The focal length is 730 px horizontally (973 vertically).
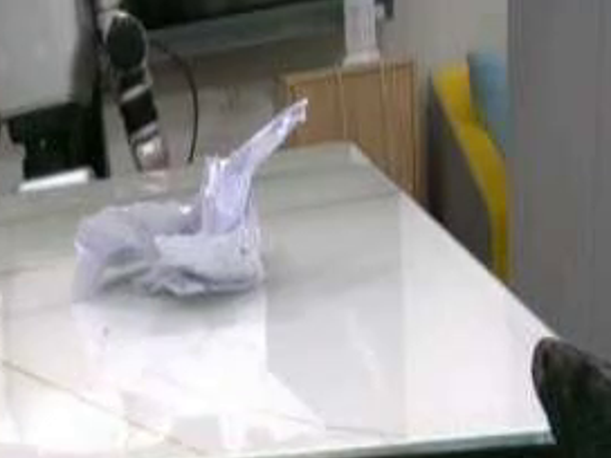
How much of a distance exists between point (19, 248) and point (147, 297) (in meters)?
0.246

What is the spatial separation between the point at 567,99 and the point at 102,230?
1.233m

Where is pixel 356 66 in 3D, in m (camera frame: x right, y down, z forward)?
(0.136, -0.361, 2.302)

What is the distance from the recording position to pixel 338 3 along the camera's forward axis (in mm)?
2394

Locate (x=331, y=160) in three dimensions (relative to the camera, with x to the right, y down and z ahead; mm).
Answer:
(25, -58, 861)

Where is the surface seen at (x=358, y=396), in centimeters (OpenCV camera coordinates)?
(2.0, 4.9, 29.2)

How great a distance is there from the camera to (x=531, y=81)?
5.492 feet

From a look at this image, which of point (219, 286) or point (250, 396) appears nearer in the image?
point (250, 396)

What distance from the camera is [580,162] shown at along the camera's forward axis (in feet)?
4.843

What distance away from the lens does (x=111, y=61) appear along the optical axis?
3.620 feet

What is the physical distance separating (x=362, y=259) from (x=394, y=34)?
2128mm

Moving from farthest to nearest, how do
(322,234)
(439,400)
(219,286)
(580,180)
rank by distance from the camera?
(580,180), (322,234), (219,286), (439,400)

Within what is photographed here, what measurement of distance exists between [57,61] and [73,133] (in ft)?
0.289

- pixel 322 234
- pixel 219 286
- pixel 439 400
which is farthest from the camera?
pixel 322 234

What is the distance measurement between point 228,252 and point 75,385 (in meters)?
0.126

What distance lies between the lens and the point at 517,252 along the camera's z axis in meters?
1.768

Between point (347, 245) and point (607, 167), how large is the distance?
0.992m

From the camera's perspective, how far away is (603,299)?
1408mm

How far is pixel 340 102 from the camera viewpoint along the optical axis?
230.7cm

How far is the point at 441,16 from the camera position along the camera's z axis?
253.4 centimetres

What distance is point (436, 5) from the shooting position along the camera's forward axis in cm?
253.1

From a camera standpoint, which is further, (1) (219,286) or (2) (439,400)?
(1) (219,286)
